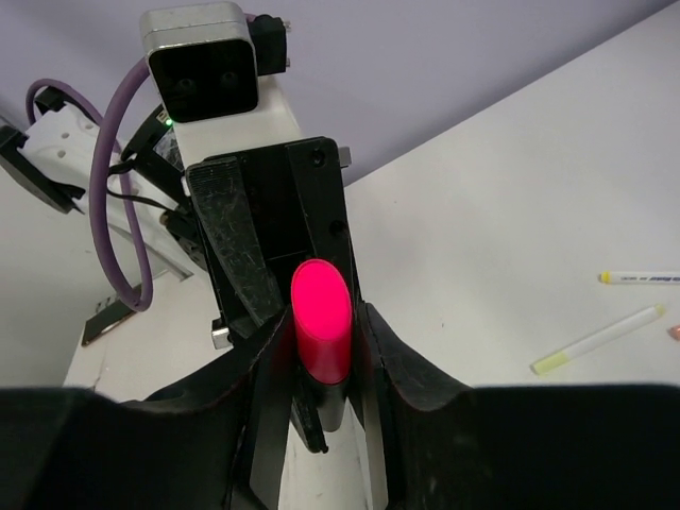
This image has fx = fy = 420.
[INFO] the bright pink cap aperture needed: 1.6 centimeters.
[INFO] foreground pick, the marker at <650, 313> vs the bright pink cap: The bright pink cap.
[INFO] point-to-point distance the marker at <650, 313>–the bright pink cap at <320, 294>: 37.6 centimeters.
